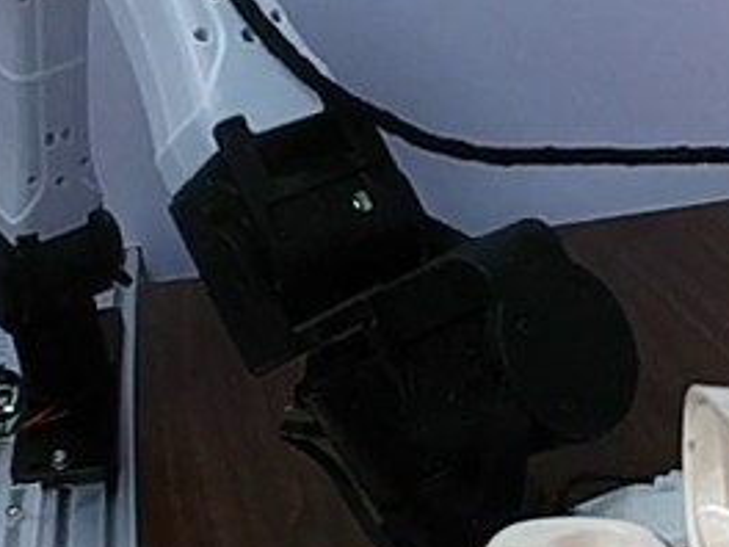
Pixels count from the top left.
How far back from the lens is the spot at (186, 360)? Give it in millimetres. 674 mm
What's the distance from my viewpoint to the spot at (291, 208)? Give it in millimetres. 321 mm
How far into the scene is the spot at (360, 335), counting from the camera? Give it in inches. 12.4 in
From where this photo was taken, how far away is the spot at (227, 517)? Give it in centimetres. 52.4 cm
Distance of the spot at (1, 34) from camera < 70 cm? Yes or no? yes
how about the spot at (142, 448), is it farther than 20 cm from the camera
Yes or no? yes
